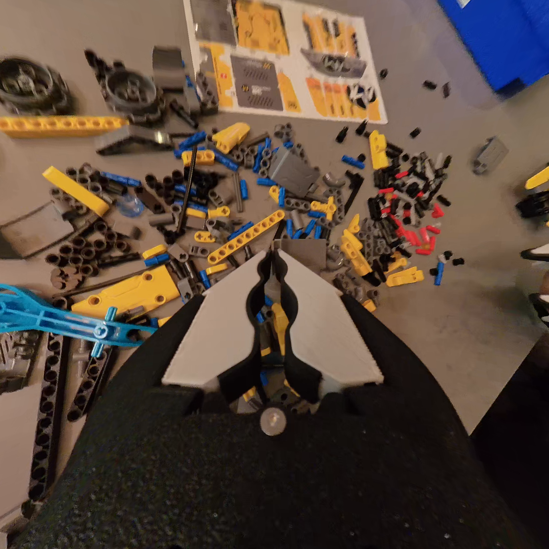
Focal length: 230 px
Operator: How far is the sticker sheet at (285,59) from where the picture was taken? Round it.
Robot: The camera is 22 centimetres from the sticker sheet at (285,59).
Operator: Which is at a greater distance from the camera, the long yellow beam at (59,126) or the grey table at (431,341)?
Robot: The grey table is the farther one.
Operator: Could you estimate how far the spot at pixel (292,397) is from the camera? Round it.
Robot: Somewhere near 17 centimetres.
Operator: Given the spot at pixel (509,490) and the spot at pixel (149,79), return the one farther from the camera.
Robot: I'd go with the spot at pixel (509,490).
